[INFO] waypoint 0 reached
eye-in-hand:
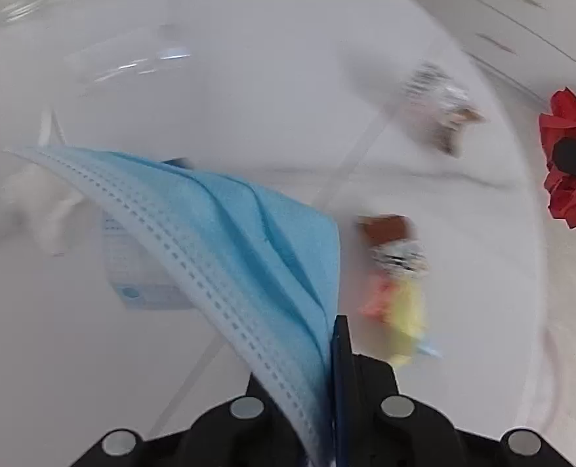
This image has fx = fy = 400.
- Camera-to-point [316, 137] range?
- 38.6 cm
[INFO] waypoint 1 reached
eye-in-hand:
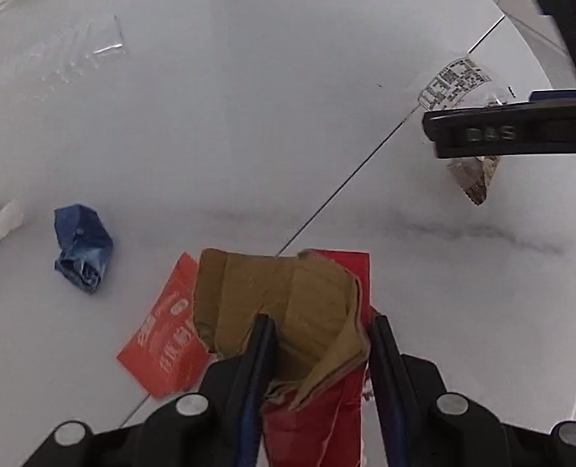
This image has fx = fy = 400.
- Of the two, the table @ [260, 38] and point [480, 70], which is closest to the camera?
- Point [480, 70]
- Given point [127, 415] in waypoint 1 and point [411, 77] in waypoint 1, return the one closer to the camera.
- Point [127, 415] in waypoint 1
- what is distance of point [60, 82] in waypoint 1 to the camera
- 32.4 cm
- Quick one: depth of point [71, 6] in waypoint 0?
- 47.5 cm
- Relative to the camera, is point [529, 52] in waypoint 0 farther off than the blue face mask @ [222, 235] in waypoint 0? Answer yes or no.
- Yes
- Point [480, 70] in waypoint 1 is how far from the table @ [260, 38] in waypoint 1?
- 19.4 cm
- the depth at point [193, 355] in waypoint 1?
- 20.8 cm
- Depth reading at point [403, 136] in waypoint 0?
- 40.4 cm
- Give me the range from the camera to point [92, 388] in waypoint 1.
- 21.7 cm
